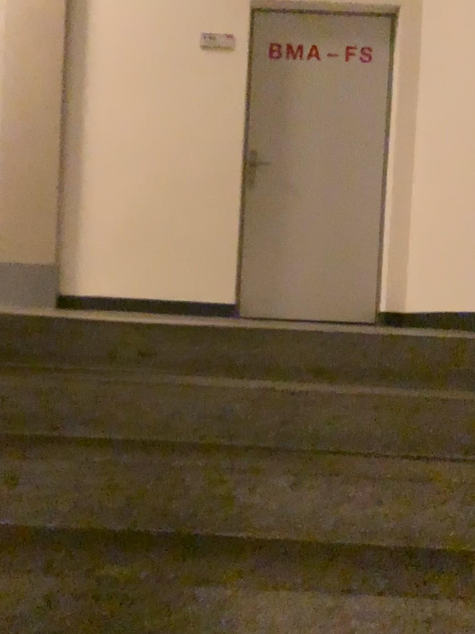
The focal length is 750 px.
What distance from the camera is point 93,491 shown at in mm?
1715

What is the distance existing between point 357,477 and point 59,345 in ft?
3.45

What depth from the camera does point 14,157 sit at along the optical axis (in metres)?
4.64

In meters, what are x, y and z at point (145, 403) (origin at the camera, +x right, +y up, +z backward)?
(-0.26, -0.24, -2.09)

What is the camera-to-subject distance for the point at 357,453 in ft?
6.33

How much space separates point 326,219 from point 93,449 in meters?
3.29

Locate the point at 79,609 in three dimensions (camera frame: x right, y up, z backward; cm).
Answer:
(-31, -57, -144)

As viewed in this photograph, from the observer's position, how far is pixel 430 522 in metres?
1.73

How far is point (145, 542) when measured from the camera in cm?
161

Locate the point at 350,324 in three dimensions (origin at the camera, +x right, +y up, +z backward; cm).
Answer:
(40, -3, -264)

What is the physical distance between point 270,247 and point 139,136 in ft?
3.62

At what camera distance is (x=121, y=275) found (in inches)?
187

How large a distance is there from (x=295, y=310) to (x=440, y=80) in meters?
1.62

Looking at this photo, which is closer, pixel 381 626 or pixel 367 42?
pixel 381 626

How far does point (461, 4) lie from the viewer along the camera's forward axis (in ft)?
12.8

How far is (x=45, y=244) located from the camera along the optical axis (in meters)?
4.71

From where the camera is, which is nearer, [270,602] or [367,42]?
[270,602]

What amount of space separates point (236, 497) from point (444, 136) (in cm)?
297

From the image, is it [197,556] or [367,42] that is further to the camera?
[367,42]

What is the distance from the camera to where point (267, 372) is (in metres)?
2.27

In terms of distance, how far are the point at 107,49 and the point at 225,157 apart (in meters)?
1.02
